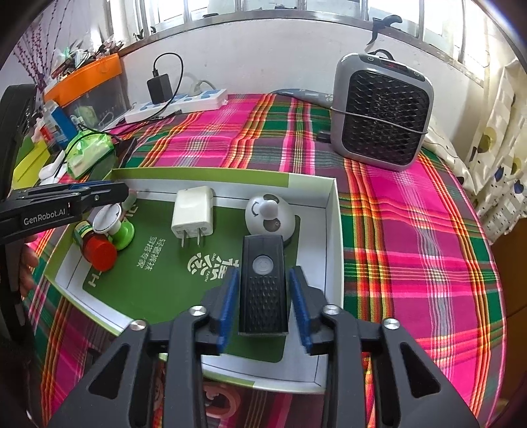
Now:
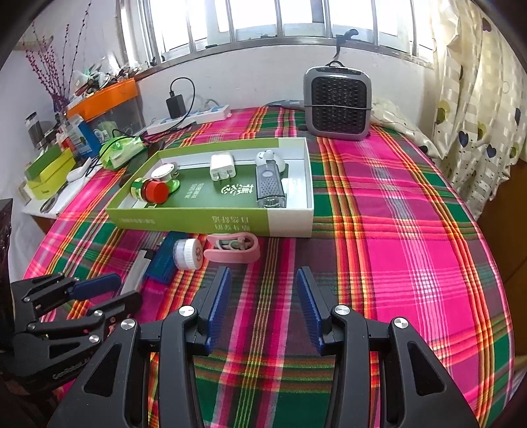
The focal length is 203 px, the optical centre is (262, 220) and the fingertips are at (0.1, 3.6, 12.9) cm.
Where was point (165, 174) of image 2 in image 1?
[112, 224]
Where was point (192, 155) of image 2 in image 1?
[155, 181]
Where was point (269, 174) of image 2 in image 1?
[266, 269]
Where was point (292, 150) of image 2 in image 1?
[310, 194]
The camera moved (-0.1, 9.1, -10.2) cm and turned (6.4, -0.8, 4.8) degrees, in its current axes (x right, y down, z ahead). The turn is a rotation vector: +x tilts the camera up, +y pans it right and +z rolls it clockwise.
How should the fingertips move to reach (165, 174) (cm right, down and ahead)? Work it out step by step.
In image 1: (112, 224)
Lens distortion: too large to triangulate
Estimated depth ≈ 23.4 cm
Right of the camera ≈ -12.3 cm
Down from the camera ≈ -6.0 cm
Offset = (right, down, depth) - fingertips = (-12.3, -6.0, 23.4) - (0.1, 3.6, 12.9) = (-12.4, -9.6, 10.5) cm
Would closing now pinch that exact spot? no
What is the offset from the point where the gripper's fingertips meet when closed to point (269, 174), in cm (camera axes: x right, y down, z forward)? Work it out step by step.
In image 1: (266, 269)
Lens distortion: small
Without the rotation = (266, 269) rotated by (-6.4, 0.8, -4.8) degrees = (274, 293)
Shift in y = 293 - 174 = 119 px
Pixels from centre = 293 - 220 = 73 px
Depth = (focal length × move down - pixels from centre × move ahead) / shift = (203 × 9.1 - 73 × (-10.2)) / 119 = (1847.3 - (-744.6)) / 119 = 2591.9 / 119 = 21.8 cm
Right of the camera = (x - centre x) × depth / focal length = (269 - 262) × 21.8 / 203 = 0.8 cm
Down from the camera = (y - centre y) × depth / focal length = (174 - 220) × 21.8 / 203 = -4.9 cm
Offset = (right, down, depth) - fingertips = (0.8, -4.9, 21.8) - (0.1, 3.6, 12.9) = (0.7, -8.5, 8.9) cm
Would closing now pinch that exact spot? no
